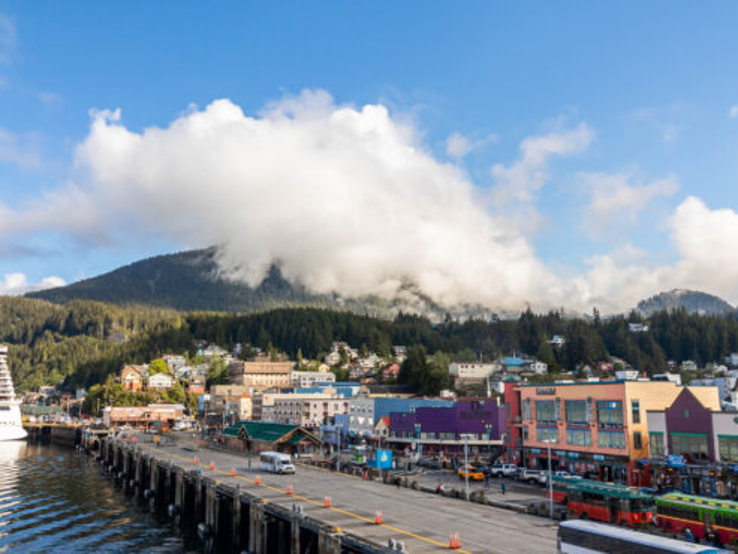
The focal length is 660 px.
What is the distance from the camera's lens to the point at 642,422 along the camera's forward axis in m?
69.7

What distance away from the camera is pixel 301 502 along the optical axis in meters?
52.4

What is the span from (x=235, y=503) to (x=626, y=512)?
30.4 meters

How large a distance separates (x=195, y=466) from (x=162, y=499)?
17.6ft

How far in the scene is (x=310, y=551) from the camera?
46.2 metres

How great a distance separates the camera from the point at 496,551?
115 ft

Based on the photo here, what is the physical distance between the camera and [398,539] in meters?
37.3

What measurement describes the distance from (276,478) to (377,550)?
35945 mm

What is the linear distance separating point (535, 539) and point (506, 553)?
15.2ft

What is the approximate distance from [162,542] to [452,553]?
32.1 metres

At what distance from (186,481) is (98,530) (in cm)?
1226

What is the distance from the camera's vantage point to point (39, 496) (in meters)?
72.9

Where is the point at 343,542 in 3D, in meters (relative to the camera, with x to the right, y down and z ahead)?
(-1.60, 15.75, 38.04)

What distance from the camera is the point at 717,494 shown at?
56911mm

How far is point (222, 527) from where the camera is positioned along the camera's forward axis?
59.0m

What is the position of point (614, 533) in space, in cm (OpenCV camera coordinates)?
(1087, 1167, 2977)

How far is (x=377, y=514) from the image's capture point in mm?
44996

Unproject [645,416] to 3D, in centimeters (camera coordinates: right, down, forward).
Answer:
(2848, 1500, 6991)
